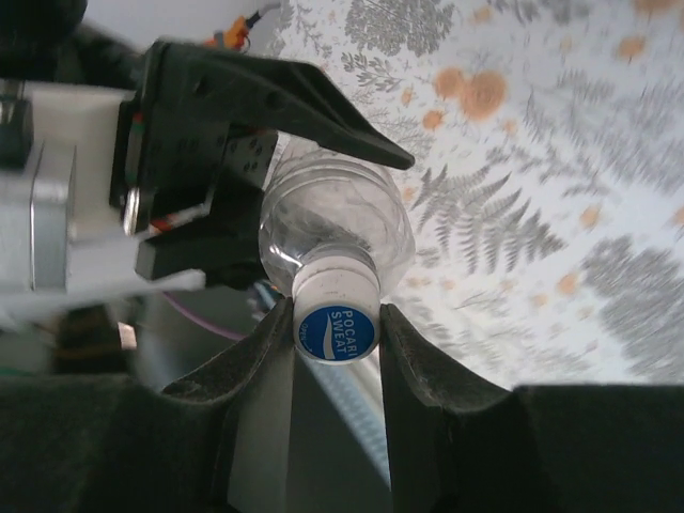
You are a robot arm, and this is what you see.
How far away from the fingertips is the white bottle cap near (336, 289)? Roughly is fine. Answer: Approximately 1 cm
